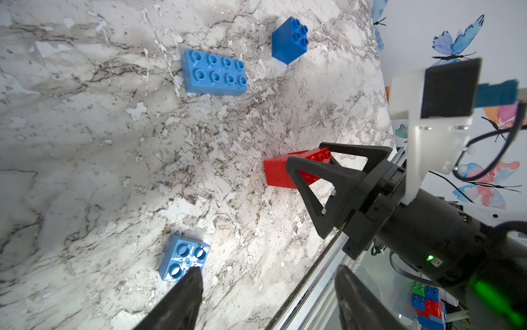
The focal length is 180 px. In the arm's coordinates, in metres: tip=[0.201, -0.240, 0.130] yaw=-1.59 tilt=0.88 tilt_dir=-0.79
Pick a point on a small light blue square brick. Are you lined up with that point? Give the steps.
Small light blue square brick: at (187, 251)
Spot straight below the gripper: (188, 232)
Error right in the image: about -0.007 m
Error up in the image: about -0.011 m
Image right, in the arm's axes = (cos(yaw), sin(yaw)) = (cos(-1.59), sin(-1.59)) = (-0.019, -1.000)
Image up, in the arm's axes = (-sin(yaw), cos(yaw)) = (1.000, -0.019)
Move = error right * image right + error up * image up = -0.007 * (-0.019, -1.000) + (-0.011) * (1.000, -0.019) = (-0.011, 0.007) m
Target = tip + move = (0.201, -0.240) + (-0.011, 0.007) = (0.190, -0.233) m
Distance to move = sqrt((-0.011)^2 + 0.007^2) = 0.013 m
Lined up (within 0.02 m)? 0.013 < 0.02, so yes
